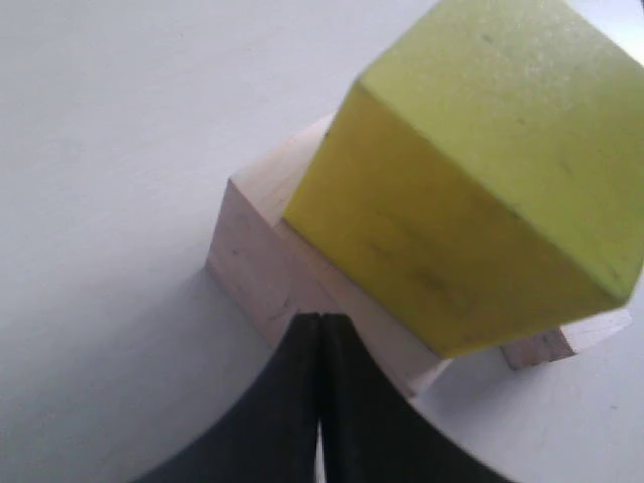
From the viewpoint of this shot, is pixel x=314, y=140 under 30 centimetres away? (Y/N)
Y
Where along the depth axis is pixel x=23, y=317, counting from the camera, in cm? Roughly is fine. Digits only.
18
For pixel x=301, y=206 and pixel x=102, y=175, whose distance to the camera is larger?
pixel x=102, y=175
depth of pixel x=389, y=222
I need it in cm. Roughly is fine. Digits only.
11
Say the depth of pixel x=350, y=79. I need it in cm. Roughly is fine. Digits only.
27
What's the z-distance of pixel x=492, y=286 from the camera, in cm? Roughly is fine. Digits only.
10
